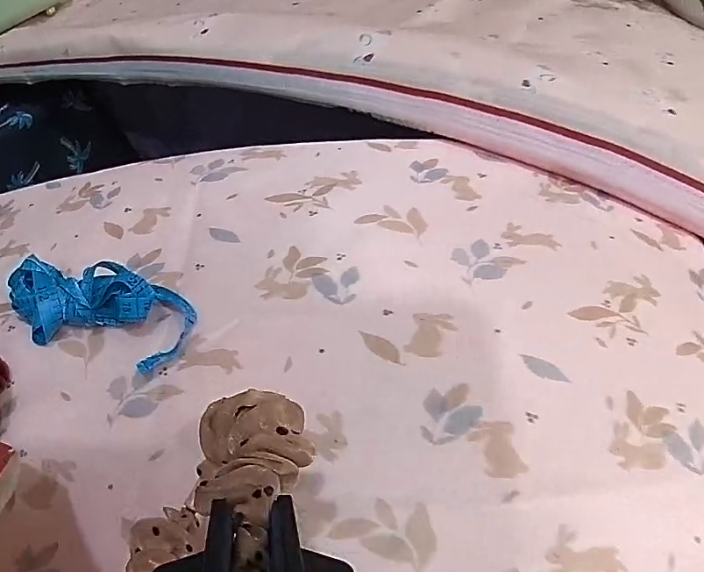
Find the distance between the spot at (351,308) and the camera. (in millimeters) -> 233 millimeters
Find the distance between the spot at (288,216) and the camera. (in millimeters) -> 279 millimeters
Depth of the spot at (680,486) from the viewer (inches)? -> 6.5 inches
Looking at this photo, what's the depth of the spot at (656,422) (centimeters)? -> 18.6 centimeters
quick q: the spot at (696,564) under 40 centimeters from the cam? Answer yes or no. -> yes
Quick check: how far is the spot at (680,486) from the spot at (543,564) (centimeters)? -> 6.5 centimeters
